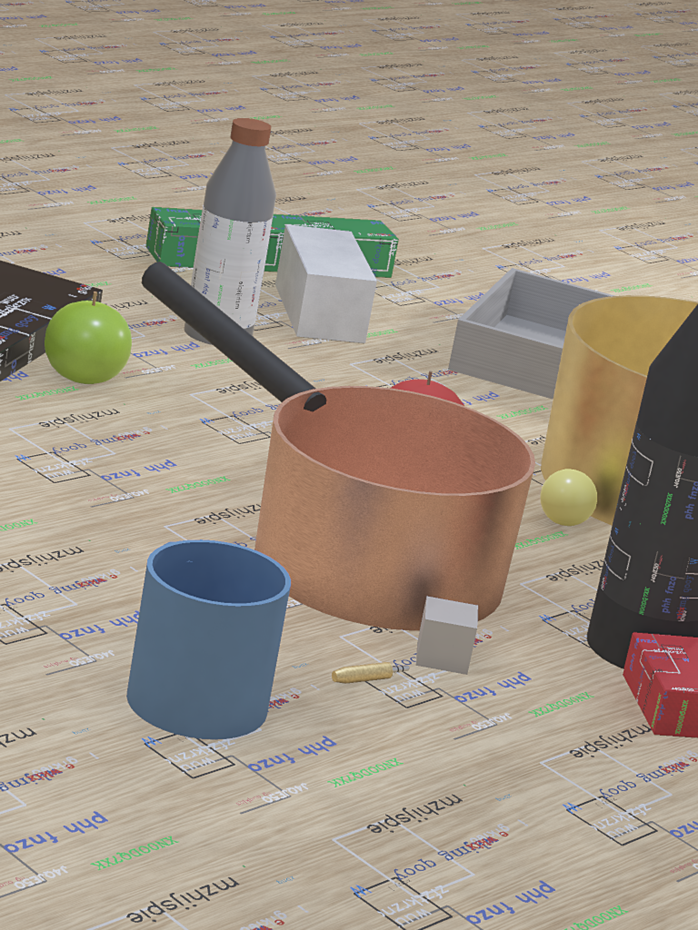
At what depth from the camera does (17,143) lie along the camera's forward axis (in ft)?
7.829

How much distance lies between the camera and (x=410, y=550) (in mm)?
1564

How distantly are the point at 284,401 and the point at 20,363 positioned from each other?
30.2cm

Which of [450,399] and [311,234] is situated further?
[311,234]

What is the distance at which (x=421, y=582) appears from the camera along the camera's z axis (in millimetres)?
1575

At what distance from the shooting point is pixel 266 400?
190.1 cm

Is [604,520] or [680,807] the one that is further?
[604,520]

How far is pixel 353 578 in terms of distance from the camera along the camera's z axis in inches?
61.99

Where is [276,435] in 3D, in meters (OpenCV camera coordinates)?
(-0.045, -0.019, 1.599)

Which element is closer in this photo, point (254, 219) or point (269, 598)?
point (269, 598)

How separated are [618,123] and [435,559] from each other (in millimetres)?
1369

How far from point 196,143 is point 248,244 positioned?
0.556 m

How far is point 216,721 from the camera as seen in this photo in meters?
1.417

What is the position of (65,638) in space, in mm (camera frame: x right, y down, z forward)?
(-167, 102, 1502)

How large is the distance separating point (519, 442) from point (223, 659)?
33.5cm

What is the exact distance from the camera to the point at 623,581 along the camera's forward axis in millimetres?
1576

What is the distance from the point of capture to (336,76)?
9.254 feet
